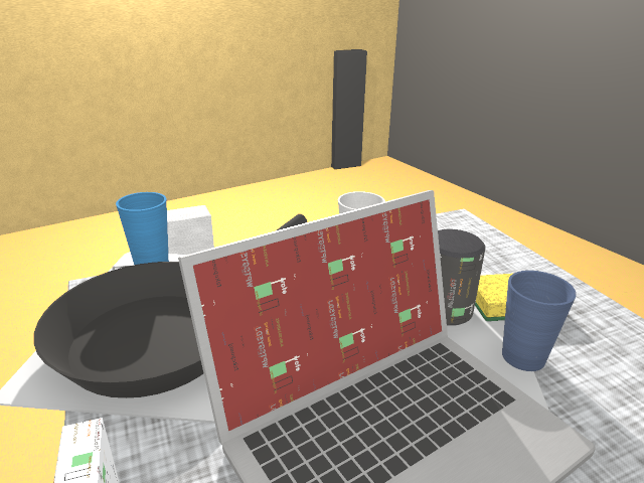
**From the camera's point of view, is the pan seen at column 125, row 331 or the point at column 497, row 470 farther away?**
pan seen at column 125, row 331

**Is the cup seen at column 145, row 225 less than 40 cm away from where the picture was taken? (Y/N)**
N

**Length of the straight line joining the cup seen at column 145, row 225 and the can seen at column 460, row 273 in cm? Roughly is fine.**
43

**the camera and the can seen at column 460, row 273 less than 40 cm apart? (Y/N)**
N

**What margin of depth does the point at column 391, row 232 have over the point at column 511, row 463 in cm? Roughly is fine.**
10

